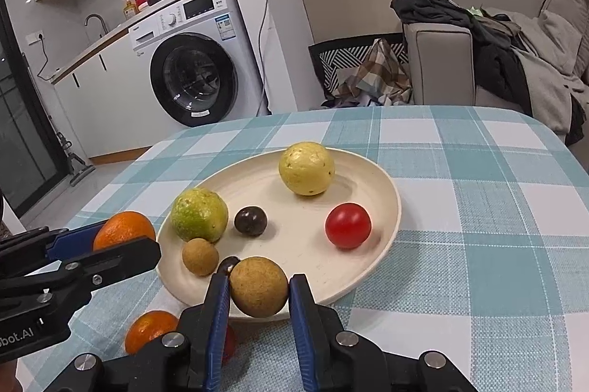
How broad is the red tomato seen at <348, 224> (cm)? Round it. Don't use digits. three centimetres
Can you tell how far the washing machine is from the camera (cm)? Round it. Don't use digits. one hundred twelve centimetres
What depth would a depth sensor at the camera report for the cream plate (cm)? Round it. Don't use digits. twenty-two centimetres
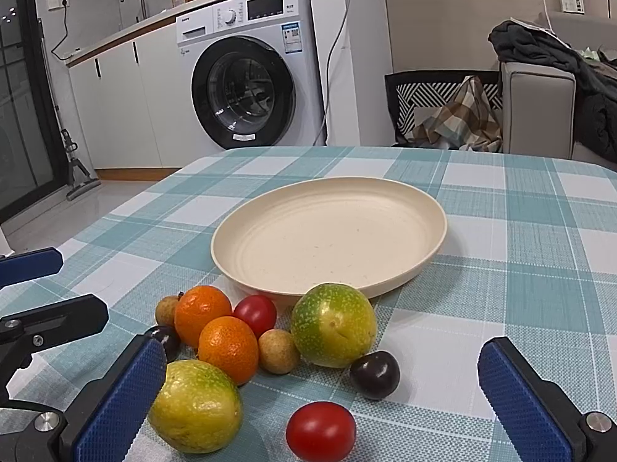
How broad is the green fruit seen at <333, 323> (cm)? Round it. Don't use digits. five centimetres
Can you tell how far the teal checked cloth is from the camera (cm)? Round it. Don't use digits. twenty-seven centimetres
What depth would a depth sensor at the camera report for the cream plate (cm)? Round it. Don't use digits. thirty-four centimetres
